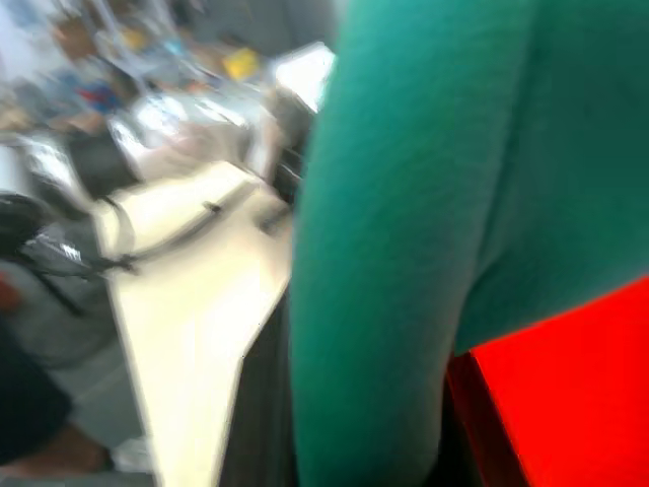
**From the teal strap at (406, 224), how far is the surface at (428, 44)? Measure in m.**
0.018 metres

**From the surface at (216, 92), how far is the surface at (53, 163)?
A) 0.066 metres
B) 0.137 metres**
B

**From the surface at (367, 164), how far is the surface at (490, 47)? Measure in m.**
0.017 metres

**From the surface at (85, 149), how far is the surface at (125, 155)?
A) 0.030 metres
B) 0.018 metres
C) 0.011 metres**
A

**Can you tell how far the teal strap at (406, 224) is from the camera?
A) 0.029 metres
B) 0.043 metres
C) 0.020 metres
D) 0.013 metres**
B

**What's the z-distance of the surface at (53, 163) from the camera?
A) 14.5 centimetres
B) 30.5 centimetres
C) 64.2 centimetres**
B

